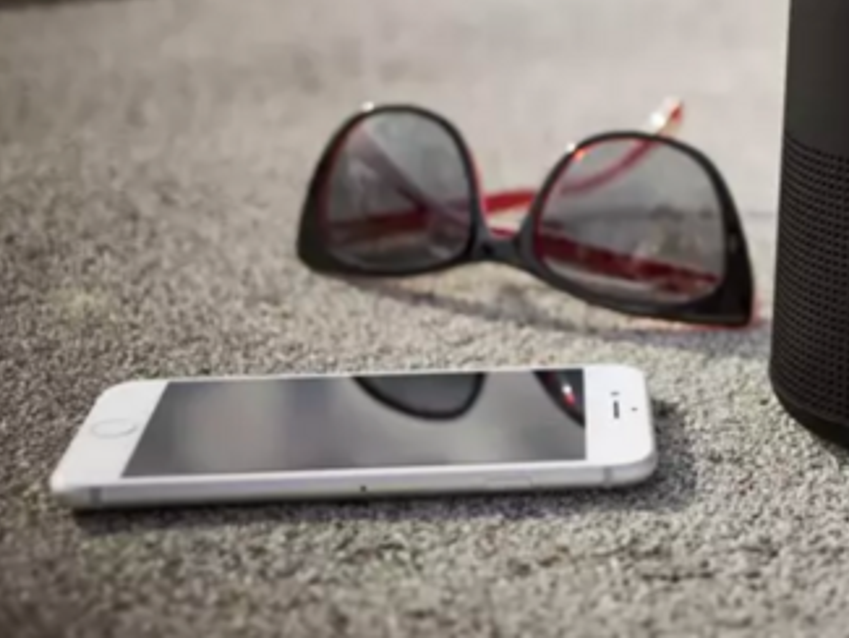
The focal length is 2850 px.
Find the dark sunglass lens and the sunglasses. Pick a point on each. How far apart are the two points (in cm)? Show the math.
Dark sunglass lens: at (636, 223), depth ≈ 79.9 cm
Sunglasses: at (565, 234), depth ≈ 80.7 cm
Offset in the image plane ≈ 2.1 cm
Depth offset = 80.7 - 79.9 = 0.8 cm
Distance = sqrt(offset in the image plane^2 + depth offset^2) = sqrt(2.1^2 + 0.8^2) = 2.2 cm
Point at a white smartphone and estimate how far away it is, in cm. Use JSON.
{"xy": [359, 435], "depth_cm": 69.4}
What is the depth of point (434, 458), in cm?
68.3
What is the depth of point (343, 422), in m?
0.700
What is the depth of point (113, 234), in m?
0.854
